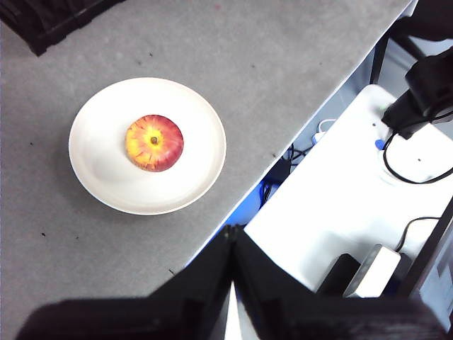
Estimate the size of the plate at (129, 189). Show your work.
Real span: about 20.0 cm
Edges: (69, 146), (226, 146)
Span in pixels = 226 - 69 = 157 px
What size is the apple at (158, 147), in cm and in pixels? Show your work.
Real span: about 6.9 cm
Edges: (133, 122), (174, 163)
Span in pixels = sqrt((174 - 133)^2 + (163 - 122)^2) = 58 px
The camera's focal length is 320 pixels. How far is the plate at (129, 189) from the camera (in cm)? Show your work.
Depth = focal length * real span / span in pixels = 320 * 20.0 / 157 = 40.8 cm
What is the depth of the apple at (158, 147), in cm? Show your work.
Depth = focal length * real span / span in pixels = 320 * 6.9 / 58 = 38.1 cm
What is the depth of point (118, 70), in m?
0.479
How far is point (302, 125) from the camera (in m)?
0.505
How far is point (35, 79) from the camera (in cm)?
44.9
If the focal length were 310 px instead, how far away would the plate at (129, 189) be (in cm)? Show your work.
Depth = focal length * real span / span in pixels = 310 * 20.0 / 157 = 39.5 cm
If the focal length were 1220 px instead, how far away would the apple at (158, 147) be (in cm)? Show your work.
Depth = focal length * real span / span in pixels = 1220 * 6.9 / 58 = 145.1 cm
